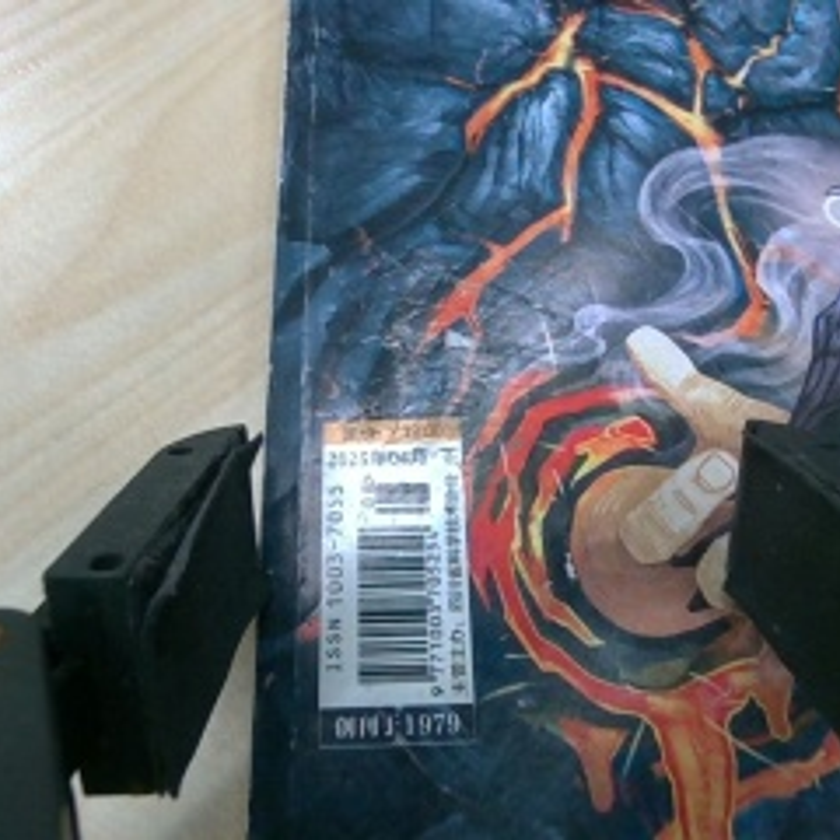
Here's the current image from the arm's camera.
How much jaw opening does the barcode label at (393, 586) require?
1.8 centimeters.
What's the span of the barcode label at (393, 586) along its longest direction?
4.0 centimeters.
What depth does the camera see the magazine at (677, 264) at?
11.4 centimeters.
